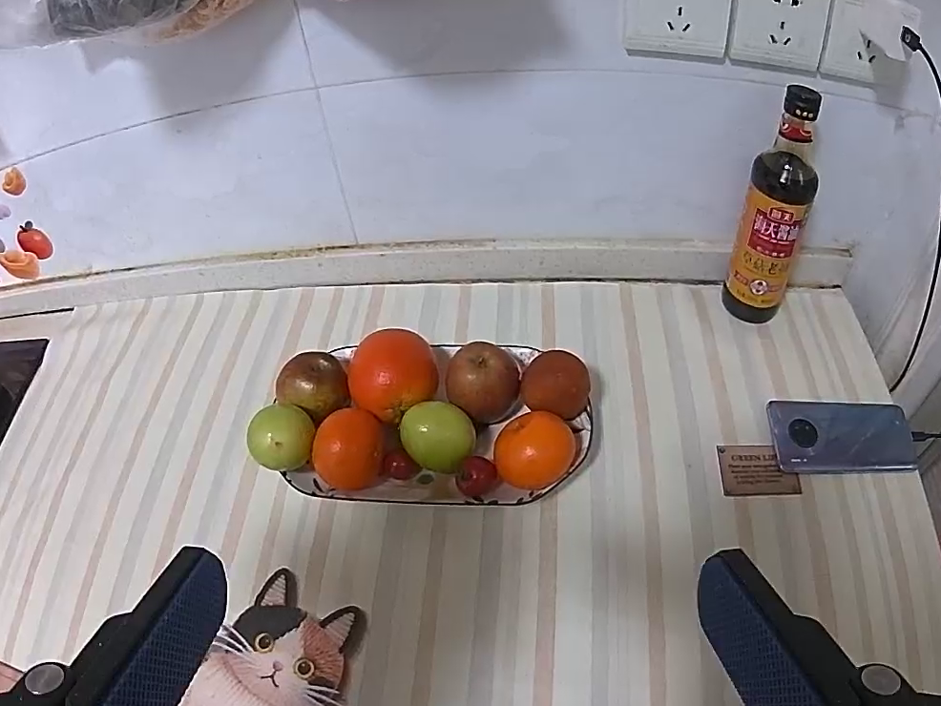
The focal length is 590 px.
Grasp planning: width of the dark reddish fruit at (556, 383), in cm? 5.5
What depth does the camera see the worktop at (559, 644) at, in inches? 15.3
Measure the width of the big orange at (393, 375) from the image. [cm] 7.6
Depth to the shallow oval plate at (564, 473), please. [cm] 43.0
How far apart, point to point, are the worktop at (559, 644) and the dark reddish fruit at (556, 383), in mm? 196
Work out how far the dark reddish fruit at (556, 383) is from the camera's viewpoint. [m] 0.450
